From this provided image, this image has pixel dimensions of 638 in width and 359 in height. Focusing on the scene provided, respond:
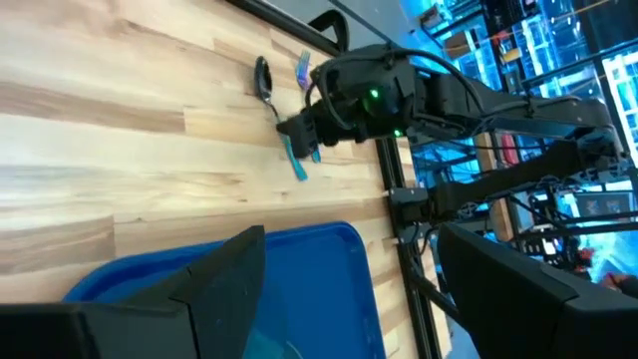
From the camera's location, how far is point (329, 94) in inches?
15.95

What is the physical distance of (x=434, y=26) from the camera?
4.226m

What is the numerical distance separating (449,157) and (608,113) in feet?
8.865

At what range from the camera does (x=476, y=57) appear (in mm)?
4010

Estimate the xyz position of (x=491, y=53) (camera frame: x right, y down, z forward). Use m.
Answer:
(2.064, -1.575, 3.891)

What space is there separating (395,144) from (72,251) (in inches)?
26.96

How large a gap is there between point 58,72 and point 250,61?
0.852 ft

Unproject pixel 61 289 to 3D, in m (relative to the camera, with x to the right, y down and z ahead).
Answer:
(-0.221, 0.091, 0.271)

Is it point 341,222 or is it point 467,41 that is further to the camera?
point 467,41

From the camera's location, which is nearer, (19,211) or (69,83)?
(19,211)

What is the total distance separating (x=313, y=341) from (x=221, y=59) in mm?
432

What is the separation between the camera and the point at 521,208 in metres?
1.920

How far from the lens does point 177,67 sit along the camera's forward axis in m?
0.404

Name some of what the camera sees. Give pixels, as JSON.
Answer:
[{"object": "fork", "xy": [304, 64]}]

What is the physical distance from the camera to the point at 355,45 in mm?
2653

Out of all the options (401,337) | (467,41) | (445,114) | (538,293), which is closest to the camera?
(538,293)

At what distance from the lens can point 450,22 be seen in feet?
13.679

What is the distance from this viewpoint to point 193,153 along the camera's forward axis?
1.296 ft
